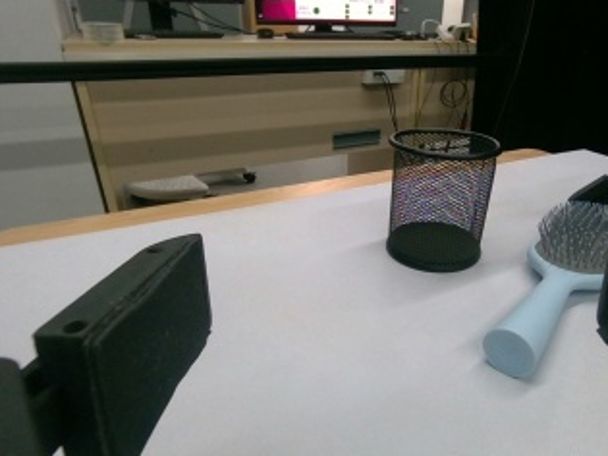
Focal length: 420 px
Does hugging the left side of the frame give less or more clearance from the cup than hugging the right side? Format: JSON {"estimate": "more"}
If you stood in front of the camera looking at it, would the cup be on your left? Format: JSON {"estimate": "yes"}
